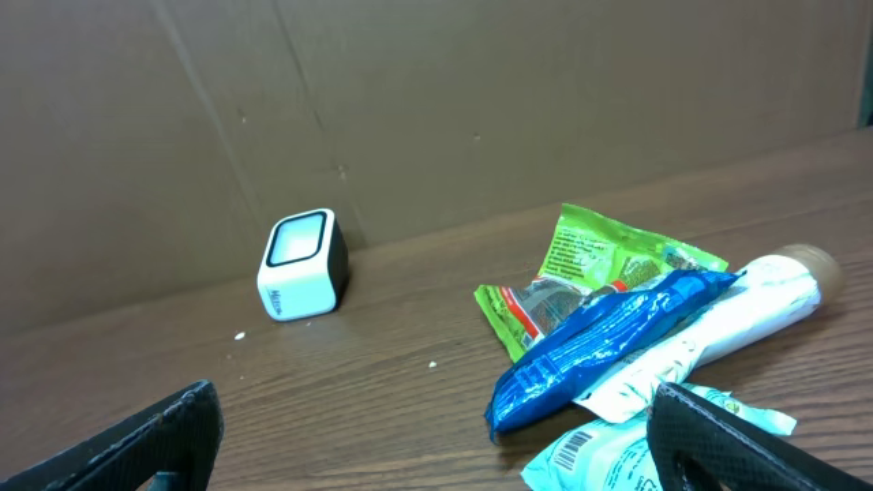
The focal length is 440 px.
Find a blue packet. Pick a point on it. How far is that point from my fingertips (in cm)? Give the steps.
Where the fingertips would meet: at (431, 405), depth ≈ 9.5 cm
Blue packet: at (617, 326), depth ≈ 28.7 cm
Forward = object depth - fingertip depth = 28.7 - 9.5 = 19.2 cm
Right of the fingertips ≈ 12.0 cm
Down from the fingertips ≈ 1.9 cm
Distance = √(forward² + right² + down²) = √(19.2² + 12.0² + 1.9²) = 22.7 cm
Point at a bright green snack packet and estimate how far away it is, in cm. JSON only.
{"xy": [607, 257], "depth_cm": 38.4}
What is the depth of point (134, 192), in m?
0.65
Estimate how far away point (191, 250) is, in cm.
68.4
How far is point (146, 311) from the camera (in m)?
0.69
